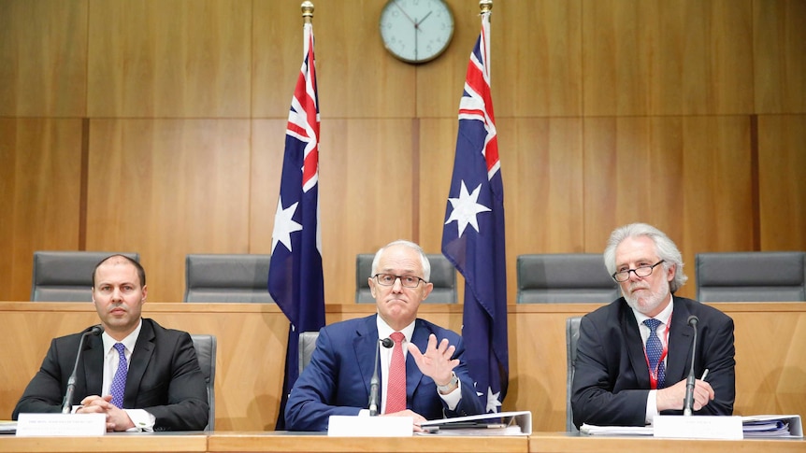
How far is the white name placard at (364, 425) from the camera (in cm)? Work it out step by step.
Edge pixels: (327, 426), (413, 426)
Real size across the view ≈ 21.6 cm
Apparent size = 413 − 327 = 86 px
Focal length ≈ 880 px
Depth = focal length × real size ÷ apparent size = 880 × 21.6 ÷ 86 = 221.0 cm
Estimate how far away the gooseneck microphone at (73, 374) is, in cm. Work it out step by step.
Edge pixels: (94, 325), (61, 411)
Real size across the view ≈ 27.3 cm
Apparent size = √((94 − 61)² + (411 − 325)²) = 92 px
Depth = focal length × real size ÷ apparent size = 880 × 27.3 ÷ 92 = 261.1 cm
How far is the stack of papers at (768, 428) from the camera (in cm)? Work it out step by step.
Edge pixels: (742, 426), (802, 426)
Real size across the view ≈ 15.1 cm
Apparent size = 802 − 742 = 60 px
Depth = focal length × real size ÷ apparent size = 880 × 15.1 ÷ 60 = 221.5 cm
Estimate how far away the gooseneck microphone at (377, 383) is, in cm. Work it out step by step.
Edge pixels: (386, 338), (370, 416)
Real size across the view ≈ 23.0 cm
Apparent size = √((386 − 370)² + (416 − 338)²) = 80 px
Depth = focal length × real size ÷ apparent size = 880 × 23.0 ÷ 80 = 253.0 cm
